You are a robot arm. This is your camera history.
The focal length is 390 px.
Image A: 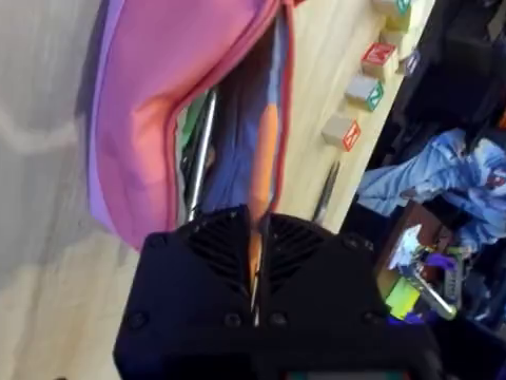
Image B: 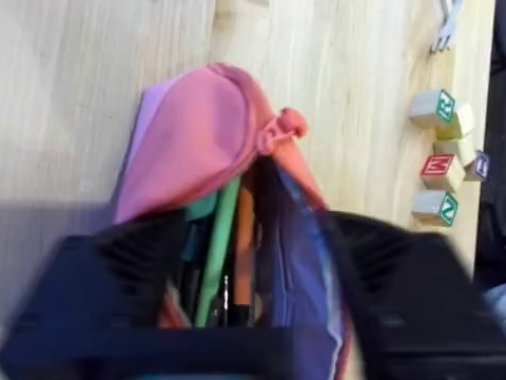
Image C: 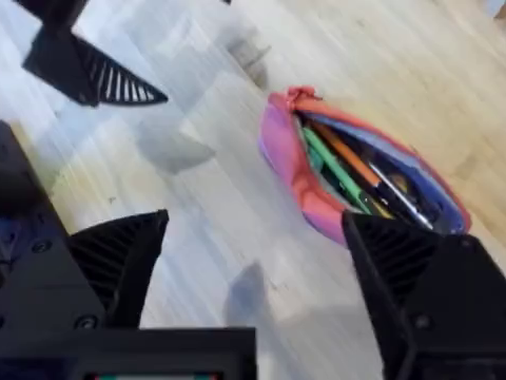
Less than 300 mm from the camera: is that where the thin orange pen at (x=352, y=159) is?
no
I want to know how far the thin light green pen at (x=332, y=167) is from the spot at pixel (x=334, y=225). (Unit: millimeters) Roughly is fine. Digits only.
60
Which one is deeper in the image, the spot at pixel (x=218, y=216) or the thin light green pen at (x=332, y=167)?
spot at pixel (x=218, y=216)
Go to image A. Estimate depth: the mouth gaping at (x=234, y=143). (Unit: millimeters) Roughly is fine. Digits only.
264
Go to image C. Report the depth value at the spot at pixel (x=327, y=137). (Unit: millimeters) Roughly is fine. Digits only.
383
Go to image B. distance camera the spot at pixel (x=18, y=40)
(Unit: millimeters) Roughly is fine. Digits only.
208
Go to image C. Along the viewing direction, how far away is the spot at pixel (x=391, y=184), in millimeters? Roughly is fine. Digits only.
375
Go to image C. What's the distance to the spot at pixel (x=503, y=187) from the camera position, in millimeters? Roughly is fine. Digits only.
400
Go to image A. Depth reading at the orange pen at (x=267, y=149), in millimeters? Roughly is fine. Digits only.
184
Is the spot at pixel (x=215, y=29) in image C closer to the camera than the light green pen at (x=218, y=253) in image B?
no
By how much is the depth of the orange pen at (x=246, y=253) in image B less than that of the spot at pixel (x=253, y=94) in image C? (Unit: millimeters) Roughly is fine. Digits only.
230
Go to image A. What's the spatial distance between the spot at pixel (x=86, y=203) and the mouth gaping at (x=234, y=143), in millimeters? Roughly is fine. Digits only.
111
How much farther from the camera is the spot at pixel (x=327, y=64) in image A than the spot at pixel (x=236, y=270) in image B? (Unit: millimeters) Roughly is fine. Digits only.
171
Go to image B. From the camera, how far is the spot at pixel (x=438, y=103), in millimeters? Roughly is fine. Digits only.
387
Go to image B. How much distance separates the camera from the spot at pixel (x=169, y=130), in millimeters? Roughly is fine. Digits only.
220
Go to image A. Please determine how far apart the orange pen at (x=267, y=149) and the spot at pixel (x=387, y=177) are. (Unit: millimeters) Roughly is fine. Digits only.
1901
